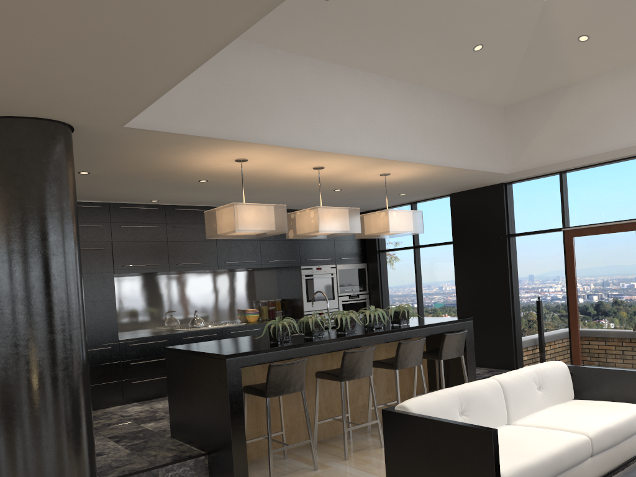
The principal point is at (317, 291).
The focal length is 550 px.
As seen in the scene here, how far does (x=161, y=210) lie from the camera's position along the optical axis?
7.16m

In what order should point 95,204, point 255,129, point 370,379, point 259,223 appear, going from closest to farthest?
point 255,129, point 259,223, point 370,379, point 95,204

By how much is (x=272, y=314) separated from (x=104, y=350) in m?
2.89

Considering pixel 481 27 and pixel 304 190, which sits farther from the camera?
pixel 304 190

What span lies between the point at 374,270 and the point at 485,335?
7.73 feet

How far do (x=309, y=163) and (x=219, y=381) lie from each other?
232 centimetres

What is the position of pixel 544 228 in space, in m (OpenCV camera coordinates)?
(2.88, -0.79, 6.98)

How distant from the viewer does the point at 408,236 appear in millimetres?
8792

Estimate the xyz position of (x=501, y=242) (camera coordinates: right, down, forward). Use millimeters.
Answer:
(2466, -652, 7368)

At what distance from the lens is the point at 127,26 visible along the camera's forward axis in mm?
2373

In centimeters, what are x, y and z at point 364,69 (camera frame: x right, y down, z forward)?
(44, -210, 520)

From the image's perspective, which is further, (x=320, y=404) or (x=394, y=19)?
(x=320, y=404)

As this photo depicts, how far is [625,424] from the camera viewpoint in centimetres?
374

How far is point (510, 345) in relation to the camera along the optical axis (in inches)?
289

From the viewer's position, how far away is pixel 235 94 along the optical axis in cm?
434

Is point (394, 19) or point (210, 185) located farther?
point (210, 185)

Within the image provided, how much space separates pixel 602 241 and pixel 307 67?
3.98 metres

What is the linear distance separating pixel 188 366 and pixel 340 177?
2774mm

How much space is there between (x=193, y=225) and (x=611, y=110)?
514cm

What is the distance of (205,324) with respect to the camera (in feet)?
26.4

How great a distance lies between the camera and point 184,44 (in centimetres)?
258

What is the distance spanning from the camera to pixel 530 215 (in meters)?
7.12

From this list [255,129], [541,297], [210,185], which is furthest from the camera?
[541,297]
